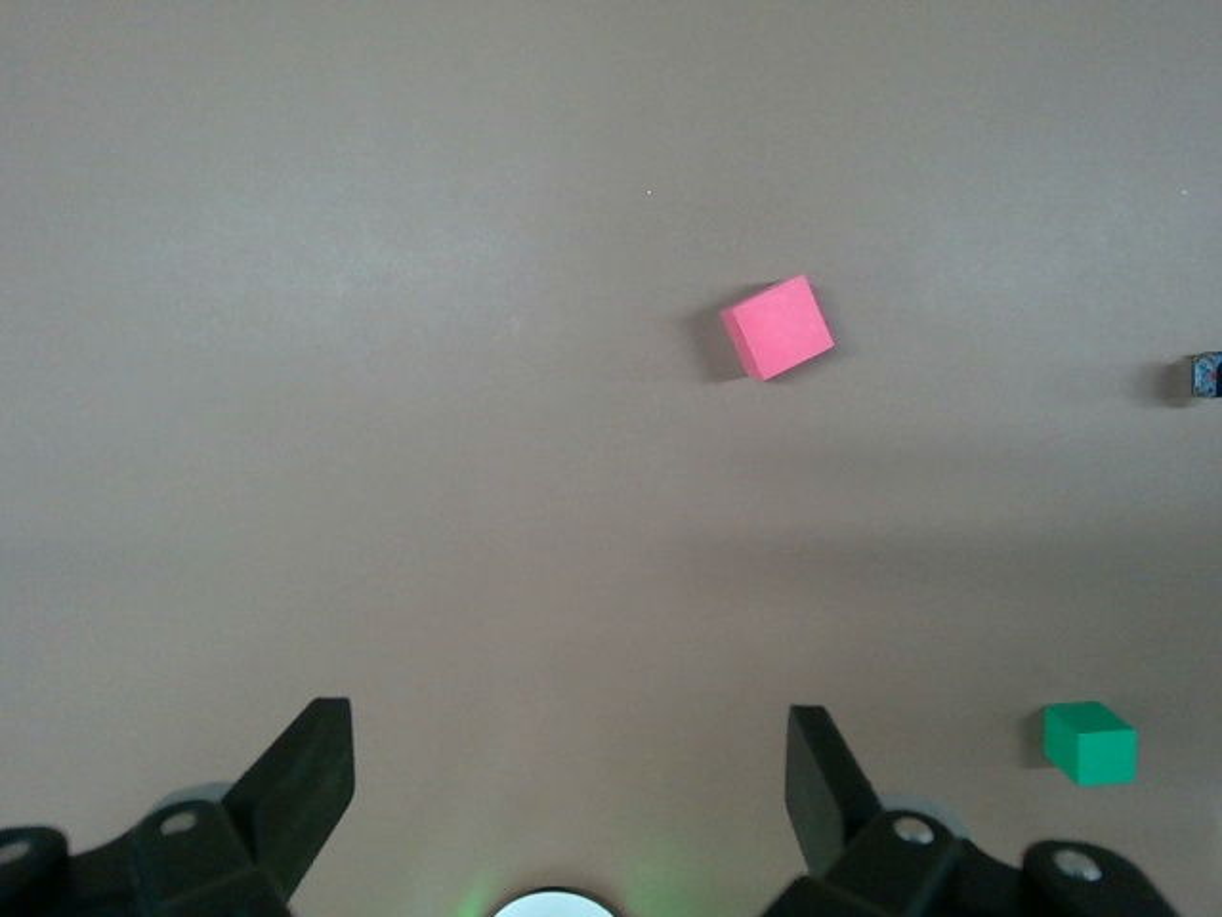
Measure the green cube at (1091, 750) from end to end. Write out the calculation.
True size ~ 7.0 cm
Opposite edges: (1091, 702), (1091, 784)
Apparent size = 784 - 702 = 82 px
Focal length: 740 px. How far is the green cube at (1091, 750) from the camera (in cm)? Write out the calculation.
Distance = focal length * true size / apparent size = 740 * 7.0 / 82 = 63.2 cm
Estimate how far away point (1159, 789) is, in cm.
68.3
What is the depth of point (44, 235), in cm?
59.7
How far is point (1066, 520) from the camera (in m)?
0.64
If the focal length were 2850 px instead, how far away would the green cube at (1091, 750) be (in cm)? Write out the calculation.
Distance = focal length * true size / apparent size = 2850 * 7.0 / 82 = 243.3 cm
